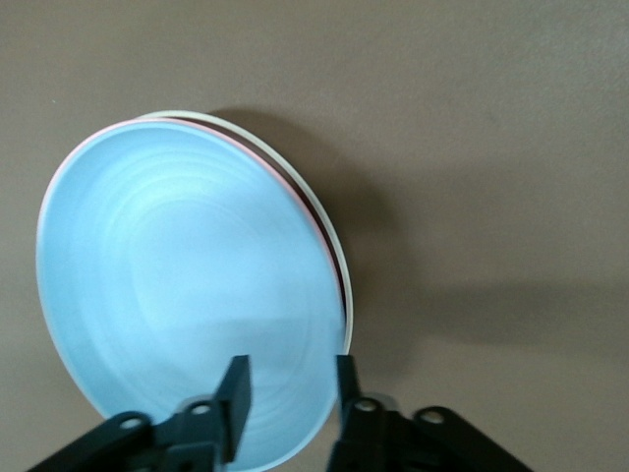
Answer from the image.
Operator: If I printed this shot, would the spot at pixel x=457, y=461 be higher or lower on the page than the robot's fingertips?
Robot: lower
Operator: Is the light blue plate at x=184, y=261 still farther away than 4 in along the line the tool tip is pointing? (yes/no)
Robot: no
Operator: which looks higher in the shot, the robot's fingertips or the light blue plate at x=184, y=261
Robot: the light blue plate at x=184, y=261
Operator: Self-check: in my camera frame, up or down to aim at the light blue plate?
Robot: up
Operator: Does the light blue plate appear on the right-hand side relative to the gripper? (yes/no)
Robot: no
